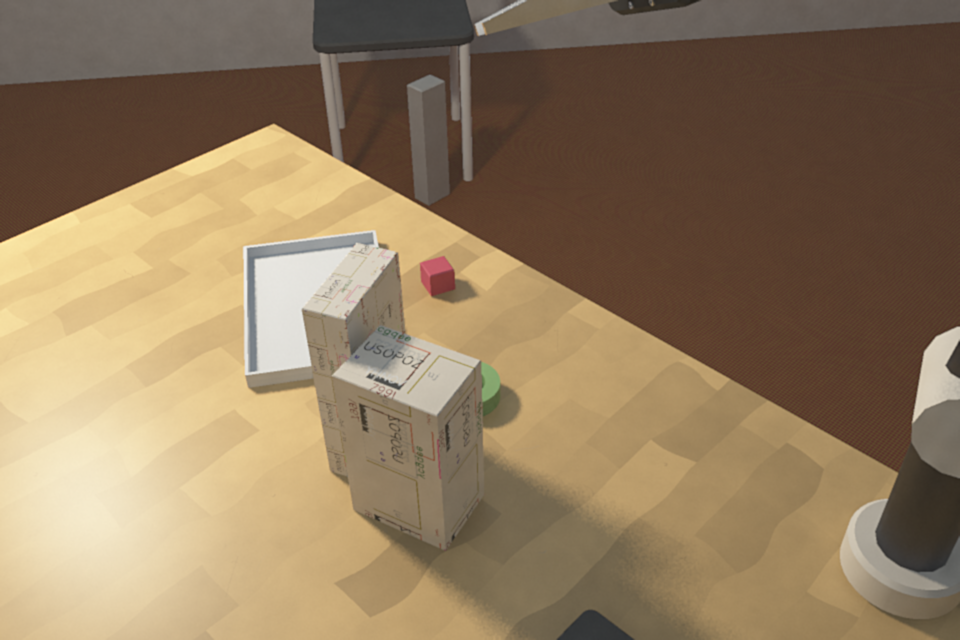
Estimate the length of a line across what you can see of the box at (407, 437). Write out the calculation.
Physical size: about 10.8 cm
Edges: (342, 439), (482, 436)
Size in pixels = sqrt((482 - 342)^2 + (439 - 436)^2) = 140 px
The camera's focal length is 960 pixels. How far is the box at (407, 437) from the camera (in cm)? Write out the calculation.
Distance = focal length * physical size / size in pixels = 960 * 10.8 / 140 = 74.1 cm
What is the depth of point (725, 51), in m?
3.544
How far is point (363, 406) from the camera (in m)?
0.702
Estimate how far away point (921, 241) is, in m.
2.610
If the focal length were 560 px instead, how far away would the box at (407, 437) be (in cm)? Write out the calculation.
Distance = focal length * physical size / size in pixels = 560 * 10.8 / 140 = 43.2 cm
